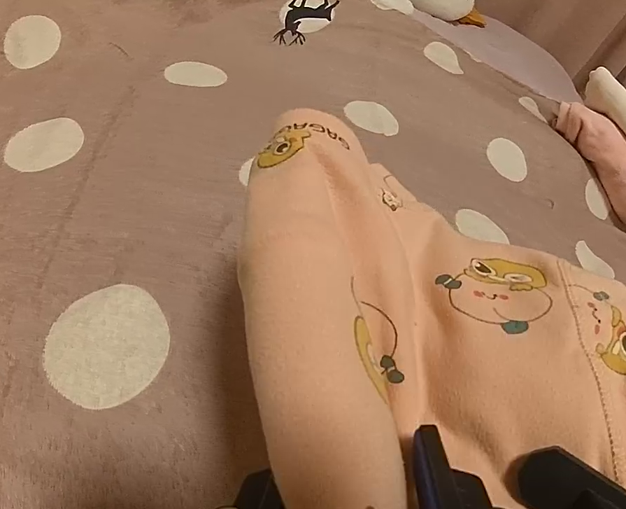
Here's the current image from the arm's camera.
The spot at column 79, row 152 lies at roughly 28.4 cm from the camera.
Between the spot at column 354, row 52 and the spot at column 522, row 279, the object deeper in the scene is the spot at column 354, row 52.
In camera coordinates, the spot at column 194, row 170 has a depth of 31.0 cm.
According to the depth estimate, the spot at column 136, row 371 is 19.0 cm from the camera.
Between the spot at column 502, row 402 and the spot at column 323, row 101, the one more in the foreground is the spot at column 502, row 402.
